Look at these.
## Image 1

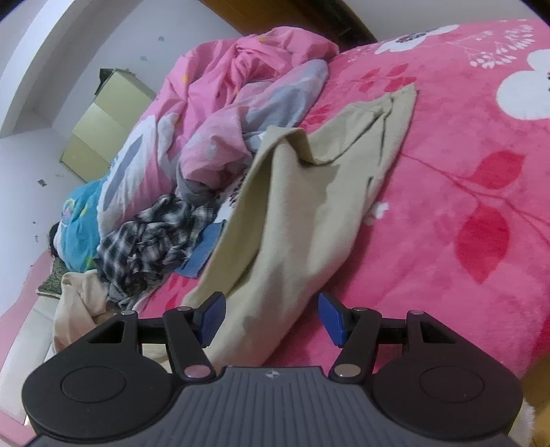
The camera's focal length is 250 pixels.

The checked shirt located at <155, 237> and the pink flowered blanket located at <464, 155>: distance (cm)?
Around 62.5 cm.
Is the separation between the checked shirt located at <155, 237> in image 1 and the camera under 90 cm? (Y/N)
Y.
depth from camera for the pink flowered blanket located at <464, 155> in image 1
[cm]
Around 16.8 cm.
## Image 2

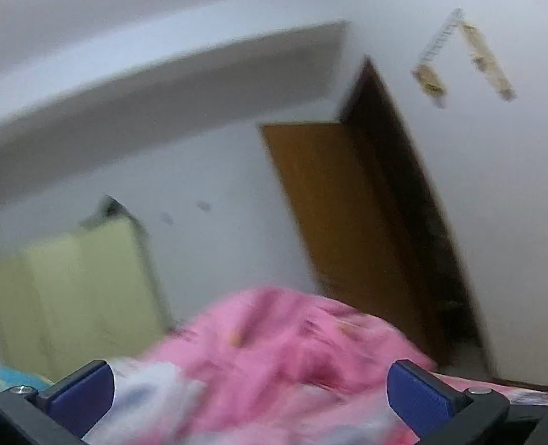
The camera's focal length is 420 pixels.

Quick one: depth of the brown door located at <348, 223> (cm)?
Around 268.0 cm.
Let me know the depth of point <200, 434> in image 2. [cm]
Around 88.0 cm.
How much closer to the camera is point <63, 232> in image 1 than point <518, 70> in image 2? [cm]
51.3 cm.
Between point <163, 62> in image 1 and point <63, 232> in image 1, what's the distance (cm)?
Around 205.6 cm.
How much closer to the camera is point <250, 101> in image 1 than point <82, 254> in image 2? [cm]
176.7 cm.
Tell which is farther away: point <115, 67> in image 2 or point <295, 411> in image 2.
Point <115, 67> in image 2.
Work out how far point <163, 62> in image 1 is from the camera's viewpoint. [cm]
Around 192.8 cm.
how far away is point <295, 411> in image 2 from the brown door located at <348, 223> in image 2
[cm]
Around 180.2 cm.
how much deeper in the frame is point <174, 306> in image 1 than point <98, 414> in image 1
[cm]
Around 44.5 cm.
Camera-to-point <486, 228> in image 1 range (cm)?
Around 12.0 cm.
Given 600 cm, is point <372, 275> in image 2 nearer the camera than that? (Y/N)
Y.
